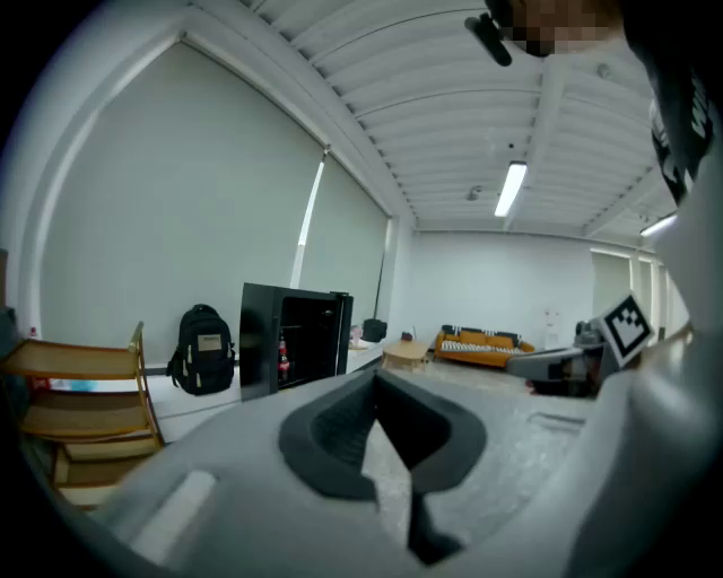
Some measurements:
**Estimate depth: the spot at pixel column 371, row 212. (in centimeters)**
248.5 centimeters

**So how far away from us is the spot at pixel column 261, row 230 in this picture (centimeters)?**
112.8 centimeters

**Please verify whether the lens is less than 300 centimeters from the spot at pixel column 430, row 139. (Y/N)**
Y

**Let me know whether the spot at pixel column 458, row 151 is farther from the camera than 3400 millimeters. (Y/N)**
N

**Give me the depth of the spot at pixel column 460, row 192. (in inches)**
93.7 inches

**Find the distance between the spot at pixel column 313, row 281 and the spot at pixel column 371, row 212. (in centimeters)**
149.3 centimeters

